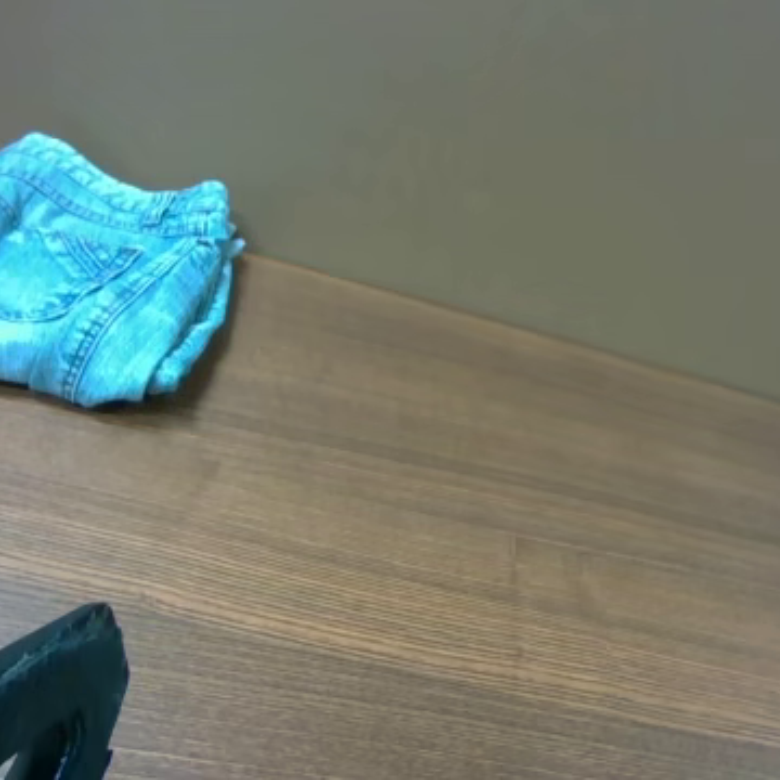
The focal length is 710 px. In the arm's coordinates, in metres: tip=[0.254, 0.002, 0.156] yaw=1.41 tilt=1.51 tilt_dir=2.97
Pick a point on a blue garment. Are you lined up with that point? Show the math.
Blue garment: pixel (22, 271)
Going straight down, the gripper lands: below the image
Error right in the image ≈ -0.237 m
Error up in the image ≈ 0.333 m
Image right, in the arm's axes = (cos(yaw), sin(yaw)) = (cos(1.41), sin(1.41)) = (0.160, 0.987)
Image up, in the arm's axes = (-sin(yaw), cos(yaw)) = (-0.987, 0.160)
Move = error right × image right + error up × image up = -0.237 × (0.160, 0.987) + 0.333 × (-0.987, 0.160) = (-0.367, -0.181) m
Target = tip + move = (0.254, 0.002) + (-0.367, -0.181) = (-0.113, -0.179) m
Distance to move = √((-0.367)² + (-0.181)²) = 0.409 m
Lined up (within 0.02 m)? 0.409 ≥ 0.02, so no
